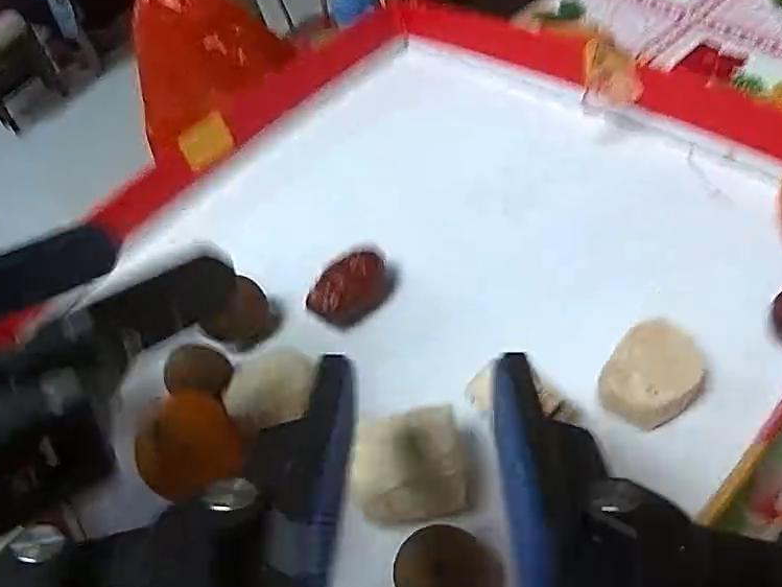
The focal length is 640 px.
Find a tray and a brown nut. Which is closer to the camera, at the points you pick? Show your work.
Tray: at (532, 219), depth ≈ 22.4 cm
Brown nut: at (353, 285), depth ≈ 20.3 cm
Comparison: 20.3 < 22.4
Closer to the camera: brown nut
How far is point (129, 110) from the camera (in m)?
2.64
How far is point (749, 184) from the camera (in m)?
0.20
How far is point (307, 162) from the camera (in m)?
0.29
